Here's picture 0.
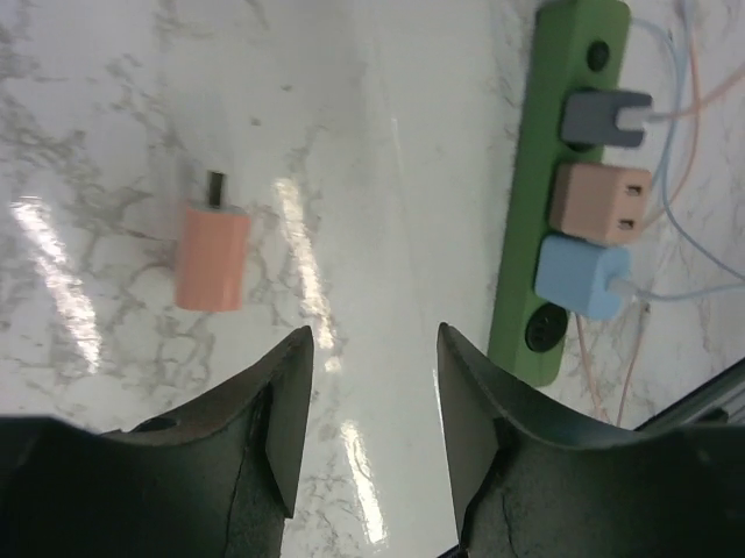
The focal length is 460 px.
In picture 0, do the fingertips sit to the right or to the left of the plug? left
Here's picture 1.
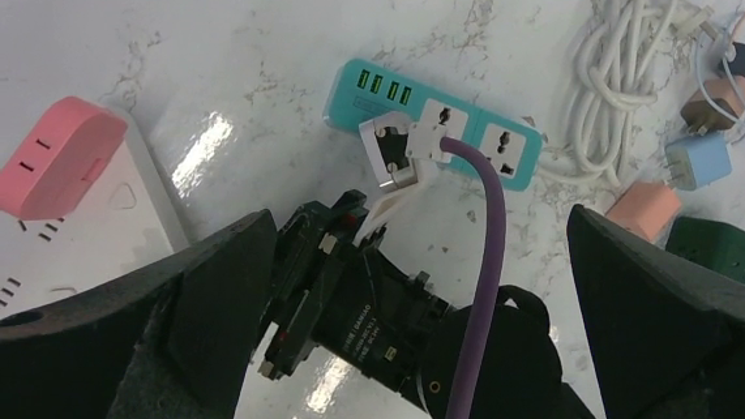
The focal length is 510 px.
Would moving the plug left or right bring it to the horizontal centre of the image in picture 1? right
